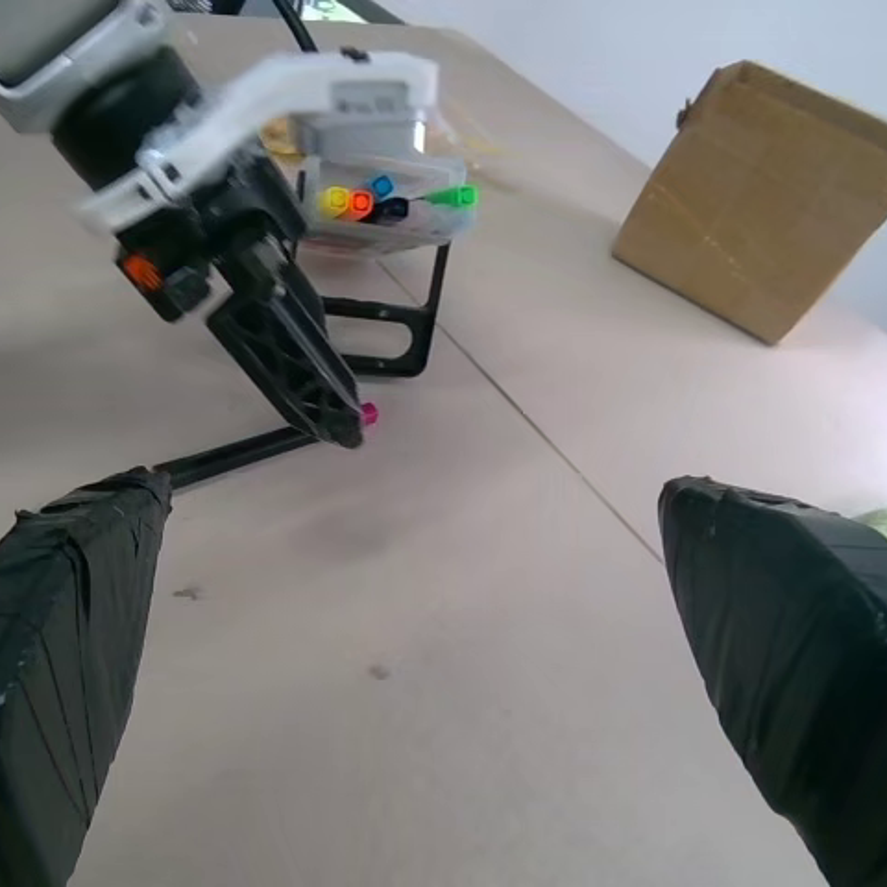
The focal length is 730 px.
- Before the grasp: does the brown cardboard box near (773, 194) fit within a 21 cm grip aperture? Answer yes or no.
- yes
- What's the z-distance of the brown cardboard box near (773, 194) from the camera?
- 17.4 in
